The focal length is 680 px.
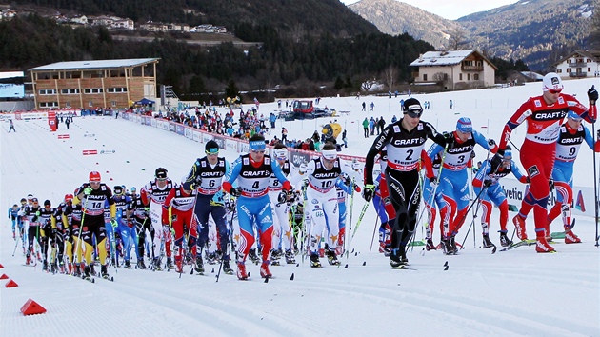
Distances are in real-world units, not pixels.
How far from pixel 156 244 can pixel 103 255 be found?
14.1 feet

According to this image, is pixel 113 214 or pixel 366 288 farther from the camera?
pixel 113 214

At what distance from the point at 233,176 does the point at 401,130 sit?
9.11 feet

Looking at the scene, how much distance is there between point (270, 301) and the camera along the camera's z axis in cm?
761

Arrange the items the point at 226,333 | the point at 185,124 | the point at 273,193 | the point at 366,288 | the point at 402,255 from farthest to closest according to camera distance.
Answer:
1. the point at 185,124
2. the point at 273,193
3. the point at 402,255
4. the point at 366,288
5. the point at 226,333

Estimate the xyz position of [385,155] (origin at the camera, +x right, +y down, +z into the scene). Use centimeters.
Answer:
(136, -20, 1080)

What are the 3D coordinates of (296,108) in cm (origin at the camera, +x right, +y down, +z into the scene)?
(-30, -543, 6097)

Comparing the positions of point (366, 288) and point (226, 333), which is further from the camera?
point (366, 288)

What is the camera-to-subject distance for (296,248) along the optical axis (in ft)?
53.9

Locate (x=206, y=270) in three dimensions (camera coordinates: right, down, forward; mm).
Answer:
(-1791, 1955, 12961)

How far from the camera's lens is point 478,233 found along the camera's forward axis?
18.2 m

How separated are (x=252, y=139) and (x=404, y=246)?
9.52 feet

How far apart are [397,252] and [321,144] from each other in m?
25.6

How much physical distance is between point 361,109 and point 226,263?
54.7m

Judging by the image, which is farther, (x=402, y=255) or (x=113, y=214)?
(x=113, y=214)

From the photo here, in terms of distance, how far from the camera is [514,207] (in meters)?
21.0

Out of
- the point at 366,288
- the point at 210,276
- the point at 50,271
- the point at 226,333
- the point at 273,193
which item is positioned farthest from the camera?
the point at 50,271

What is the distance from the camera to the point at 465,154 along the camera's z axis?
11.4m

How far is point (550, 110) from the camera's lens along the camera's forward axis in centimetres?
966

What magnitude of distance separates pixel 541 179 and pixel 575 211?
11.0m

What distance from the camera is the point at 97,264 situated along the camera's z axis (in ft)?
55.4

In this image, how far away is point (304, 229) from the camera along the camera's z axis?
567 inches

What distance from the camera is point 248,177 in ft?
34.1
